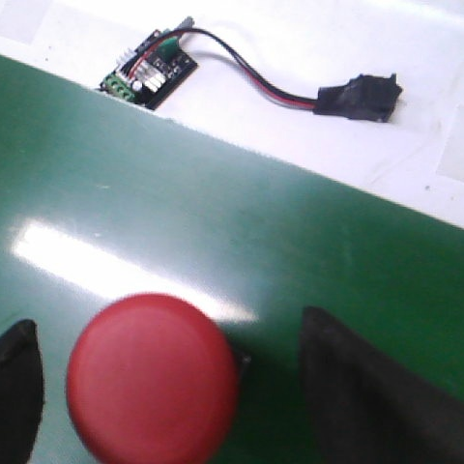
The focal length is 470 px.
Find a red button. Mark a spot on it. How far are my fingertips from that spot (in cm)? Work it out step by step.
Where the fingertips would meet: pixel (175, 351), depth ≈ 11.7 cm
Red button: pixel (152, 371), depth ≈ 10.0 cm
Forward = object depth - fingertip depth = 10.0 - 11.7 = -1.7 cm
Right of the fingertips ≈ -0.5 cm
Down from the fingertips ≈ 0.0 cm
Straight-line distance = sqrt(forward^2 + right^2 + down^2) = sqrt((-1.7)^2 + (-0.5)^2 + 0.0^2) = 1.8 cm
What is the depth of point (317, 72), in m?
0.270
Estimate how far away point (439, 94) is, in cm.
25.7
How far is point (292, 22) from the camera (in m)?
0.280
